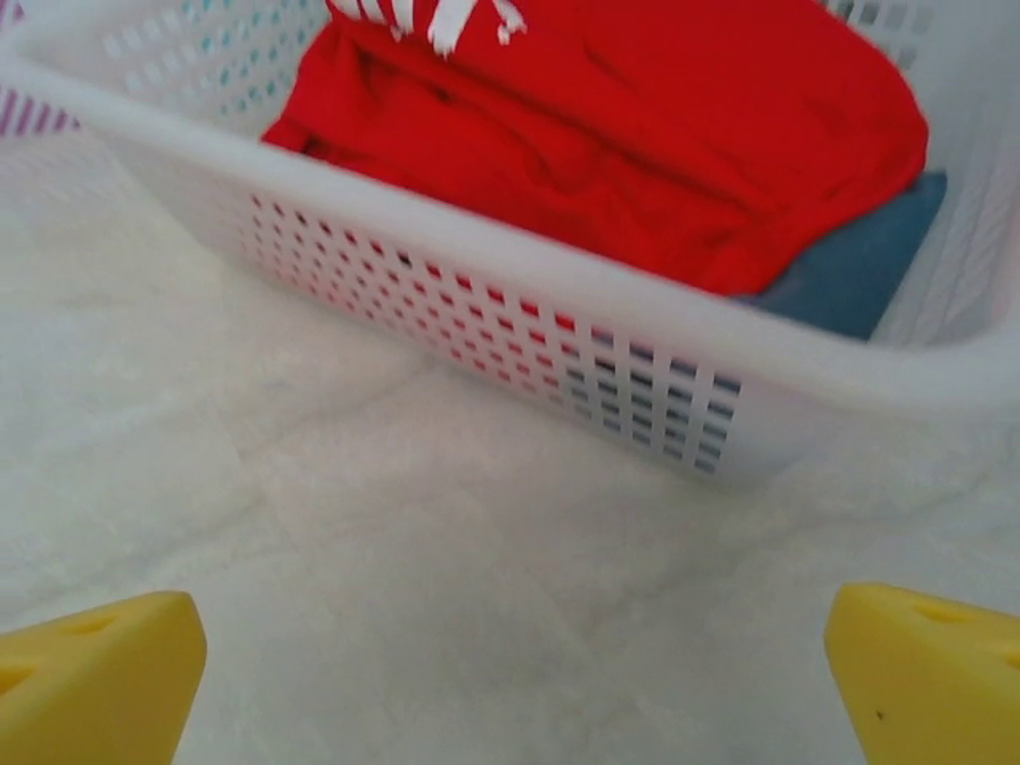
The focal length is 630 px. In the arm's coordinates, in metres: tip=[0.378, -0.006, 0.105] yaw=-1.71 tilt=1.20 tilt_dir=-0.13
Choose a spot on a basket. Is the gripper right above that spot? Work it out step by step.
Basket: at (478, 239)
Spot straight below the gripper: (528, 761)
Error right in the picture ~ -0.006 m
Error up in the picture ~ 0.081 m
Picture right, in the arm's axes = (cos(yaw), sin(yaw)) = (cos(-1.71), sin(-1.71)) = (-0.139, -0.990)
Picture up, in the arm's axes = (-sin(yaw), cos(yaw)) = (0.990, -0.139)
Move = error right * picture right + error up * picture up = -0.006 * (-0.139, -0.990) + 0.081 * (0.990, -0.139) = (0.081, -0.005) m
New position = tip + move = (0.378, -0.006) + (0.081, -0.005) = (0.459, -0.011) m
Length of the move = sqrt(0.081**2 + (-0.005)**2) = 0.081 m
Lined up (within 0.02 m)? 0.081 >= 0.02, so no
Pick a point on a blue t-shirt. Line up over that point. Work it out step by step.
Blue t-shirt: at (853, 271)
Spot straight below the gripper: (528, 761)
Error right in the picture ~ 0.110 m
Error up in the picture ~ 0.123 m
Picture right, in the arm's axes = (cos(yaw), sin(yaw)) = (cos(-1.71), sin(-1.71)) = (-0.139, -0.990)
Picture up, in the arm's axes = (-sin(yaw), cos(yaw)) = (0.990, -0.139)
Move = error right * picture right + error up * picture up = 0.110 * (-0.139, -0.990) + 0.123 * (0.990, -0.139) = (0.106, -0.126) m
New position = tip + move = (0.378, -0.006) + (0.106, -0.126) = (0.484, -0.132) m
Length of the move = sqrt(0.106**2 + (-0.126)**2) = 0.165 m
Lined up before the move (within 0.02 m)? 0.165 >= 0.02, so no
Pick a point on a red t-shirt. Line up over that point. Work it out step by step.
Red t-shirt: at (638, 128)
Spot straight below the gripper: (528, 761)
Error right in the picture ~ 0.044 m
Error up in the picture ~ 0.163 m
Picture right, in the arm's axes = (cos(yaw), sin(yaw)) = (cos(-1.71), sin(-1.71)) = (-0.139, -0.990)
Picture up, in the arm's axes = (-sin(yaw), cos(yaw)) = (0.990, -0.139)
Move = error right * picture right + error up * picture up = 0.044 * (-0.139, -0.990) + 0.163 * (0.990, -0.139) = (0.155, -0.066) m
New position = tip + move = (0.378, -0.006) + (0.155, -0.066) = (0.533, -0.072) m
Length of the move = sqrt(0.155**2 + (-0.066)**2) = 0.168 m
Lined up before the move (within 0.02 m)? 0.168 >= 0.02, so no
